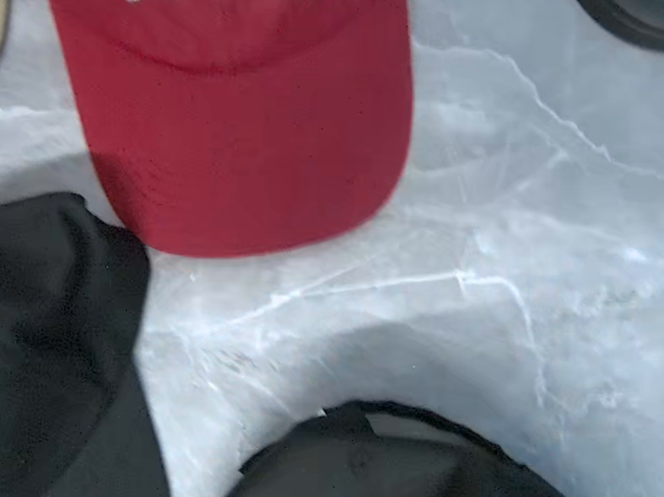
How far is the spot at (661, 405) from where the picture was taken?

About 26.4 cm.

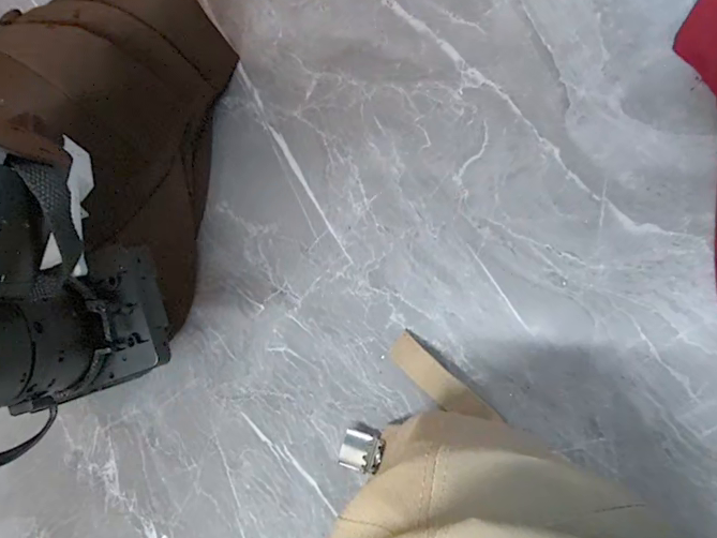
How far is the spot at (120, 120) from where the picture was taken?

About 50.5 cm.

